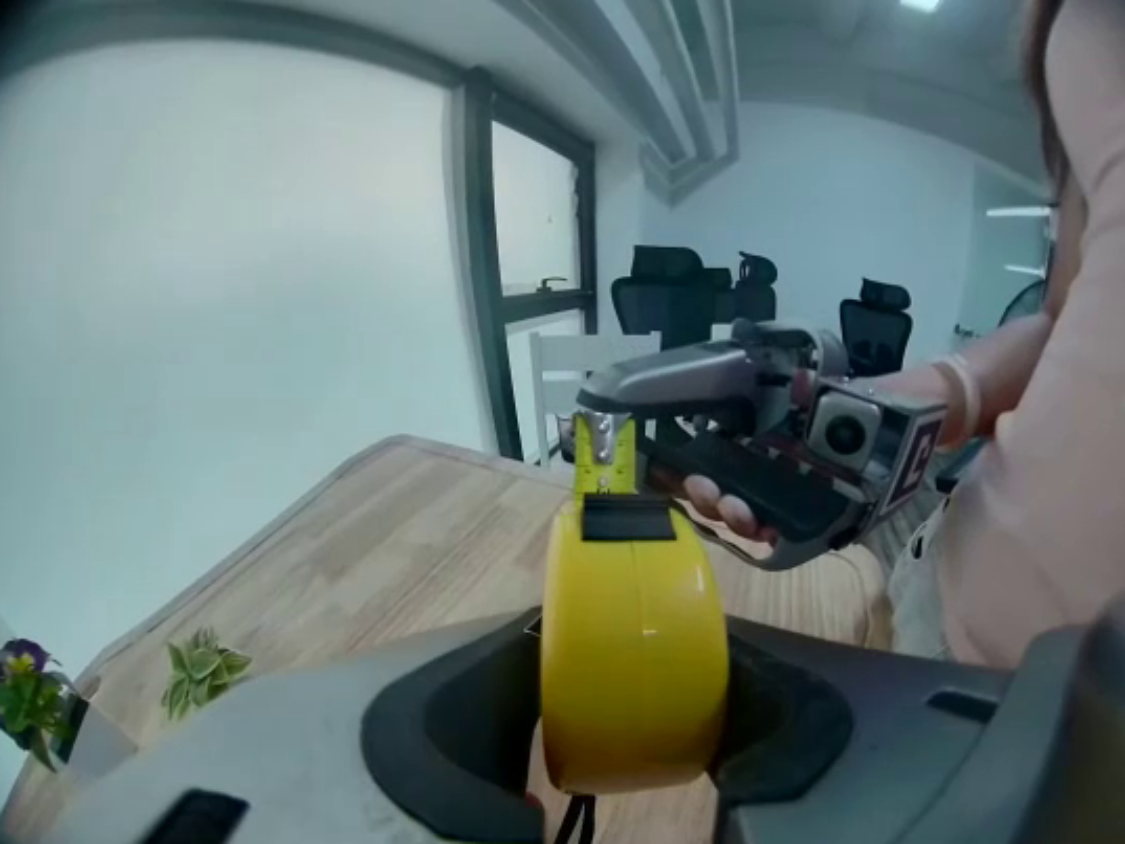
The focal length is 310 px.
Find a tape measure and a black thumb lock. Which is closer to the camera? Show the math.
Tape measure: pixel (635, 643), depth ≈ 6.5 cm
Black thumb lock: pixel (629, 522), depth ≈ 8.8 cm
Comparison: 6.5 < 8.8
Closer: tape measure
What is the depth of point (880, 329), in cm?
139.5
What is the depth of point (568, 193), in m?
1.338
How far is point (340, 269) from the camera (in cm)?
58.9
